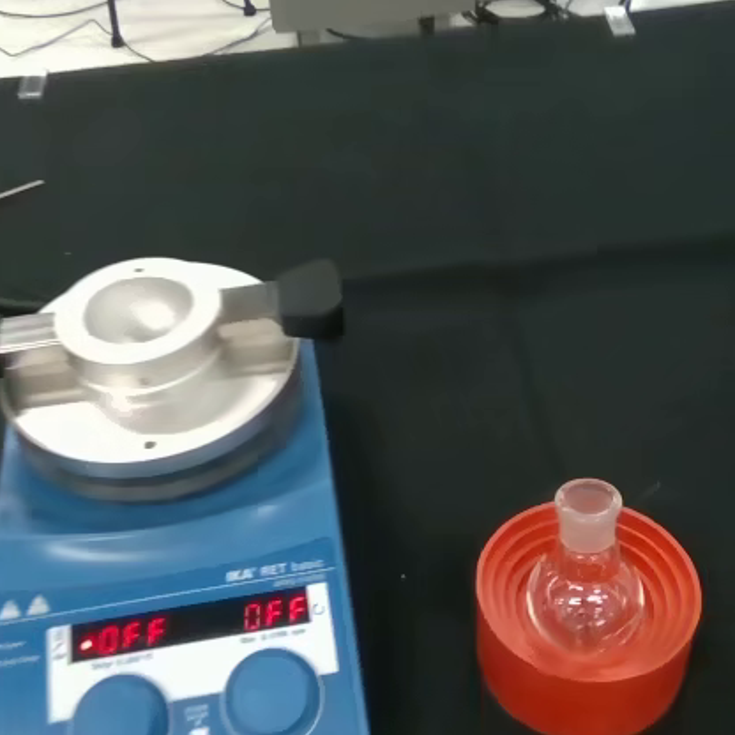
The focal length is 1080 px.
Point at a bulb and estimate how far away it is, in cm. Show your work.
Pixel: (585, 592)
Endpoints: (584, 479), (584, 654)
Span in pixels = 654 - 479 = 175 px
True span ≈ 7.5 cm
Depth = focal length × true span / span in pixels = 1080 × 7.5 / 175 = 46.3 cm
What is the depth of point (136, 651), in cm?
45.7
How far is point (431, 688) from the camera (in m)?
0.486
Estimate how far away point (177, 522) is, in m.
0.490
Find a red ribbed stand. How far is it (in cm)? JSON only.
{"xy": [601, 698], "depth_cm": 43.8}
